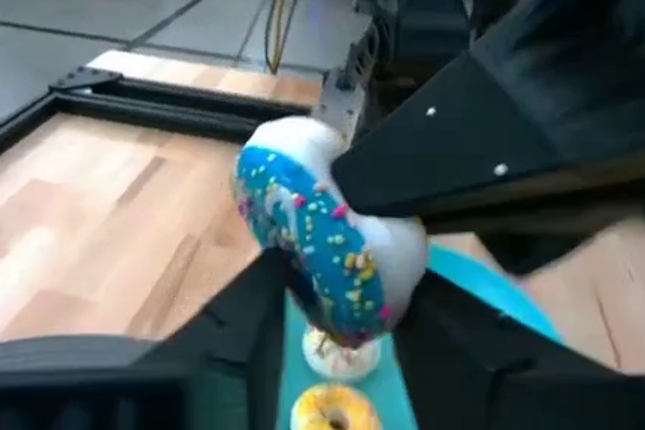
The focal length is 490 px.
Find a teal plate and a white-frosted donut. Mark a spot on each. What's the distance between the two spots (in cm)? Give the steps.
Teal plate: pixel (459, 268), depth ≈ 35.5 cm
White-frosted donut: pixel (342, 363), depth ≈ 28.7 cm
Offset in the image plane ≈ 10.3 cm
Depth offset = 35.5 - 28.7 = 6.8 cm
Total distance = √(offset in the image plane² + depth offset²) = √(10.3² + 6.8²) = 12.3 cm
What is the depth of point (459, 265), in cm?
35.6
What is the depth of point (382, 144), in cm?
9.6
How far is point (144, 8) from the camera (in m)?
3.485
